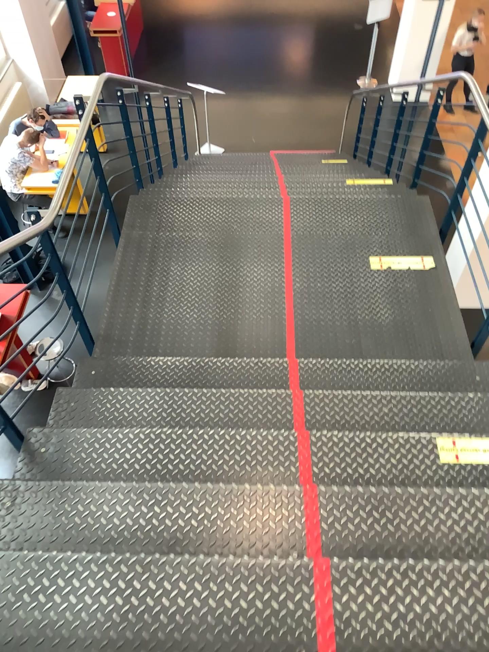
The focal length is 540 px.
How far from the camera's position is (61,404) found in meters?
2.50

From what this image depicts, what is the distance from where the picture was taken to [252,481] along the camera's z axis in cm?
198

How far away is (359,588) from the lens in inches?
60.9

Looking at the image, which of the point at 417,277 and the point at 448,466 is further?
the point at 417,277

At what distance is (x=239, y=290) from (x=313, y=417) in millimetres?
1194

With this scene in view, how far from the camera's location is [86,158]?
318 centimetres

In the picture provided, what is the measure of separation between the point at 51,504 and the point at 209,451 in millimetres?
615

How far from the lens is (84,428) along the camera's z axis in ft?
7.62

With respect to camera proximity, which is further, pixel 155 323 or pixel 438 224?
pixel 438 224

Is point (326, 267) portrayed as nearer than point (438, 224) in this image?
Yes

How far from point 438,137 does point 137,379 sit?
8.77 feet

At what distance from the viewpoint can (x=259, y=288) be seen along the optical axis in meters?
3.39

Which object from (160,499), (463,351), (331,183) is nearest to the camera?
(160,499)

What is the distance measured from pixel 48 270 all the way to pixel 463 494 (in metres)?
2.00

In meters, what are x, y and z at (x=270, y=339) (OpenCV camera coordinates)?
(0.15, 0.11, 3.11)

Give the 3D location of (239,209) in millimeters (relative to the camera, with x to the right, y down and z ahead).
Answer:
(-29, -790, 3875)

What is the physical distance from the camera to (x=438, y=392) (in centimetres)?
260

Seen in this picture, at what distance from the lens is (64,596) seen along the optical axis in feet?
5.00

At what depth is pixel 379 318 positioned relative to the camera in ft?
10.6

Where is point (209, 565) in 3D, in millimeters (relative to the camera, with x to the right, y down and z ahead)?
(-101, 722, 1588)

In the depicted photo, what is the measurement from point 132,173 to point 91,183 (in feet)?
3.91

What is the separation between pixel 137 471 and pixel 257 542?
0.56 metres

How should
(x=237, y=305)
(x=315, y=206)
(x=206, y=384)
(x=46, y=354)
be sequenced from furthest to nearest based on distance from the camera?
(x=315, y=206) → (x=237, y=305) → (x=206, y=384) → (x=46, y=354)
